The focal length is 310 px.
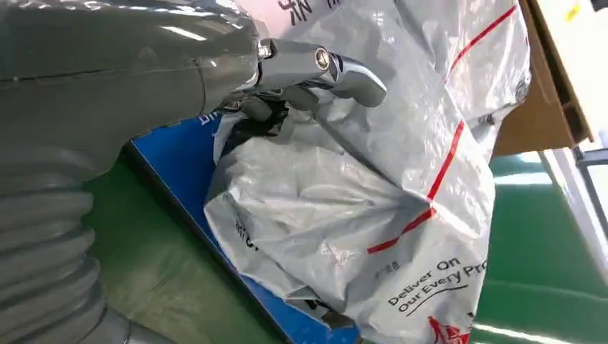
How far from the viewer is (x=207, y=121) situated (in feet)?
0.596

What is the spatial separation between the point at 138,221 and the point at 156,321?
5.6 cm

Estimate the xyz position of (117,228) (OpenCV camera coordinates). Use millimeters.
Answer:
(-103, 29, 164)

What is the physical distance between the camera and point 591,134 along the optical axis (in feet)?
1.069

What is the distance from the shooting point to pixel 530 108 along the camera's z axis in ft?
1.136

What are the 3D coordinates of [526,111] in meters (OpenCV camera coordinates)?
(0.250, -0.071, 0.350)

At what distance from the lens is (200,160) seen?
17.6cm

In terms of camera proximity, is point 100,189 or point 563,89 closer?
point 100,189

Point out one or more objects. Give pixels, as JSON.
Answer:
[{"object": "parcel", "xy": [373, 216]}]

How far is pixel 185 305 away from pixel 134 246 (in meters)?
0.045

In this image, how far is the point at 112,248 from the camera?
16.1cm

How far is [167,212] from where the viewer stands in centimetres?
17.7

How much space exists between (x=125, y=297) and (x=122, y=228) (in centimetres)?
3.7

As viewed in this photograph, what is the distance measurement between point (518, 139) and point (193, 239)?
383mm

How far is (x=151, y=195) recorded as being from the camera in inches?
6.87

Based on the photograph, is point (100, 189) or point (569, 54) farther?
point (569, 54)

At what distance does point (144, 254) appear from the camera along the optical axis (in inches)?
6.65
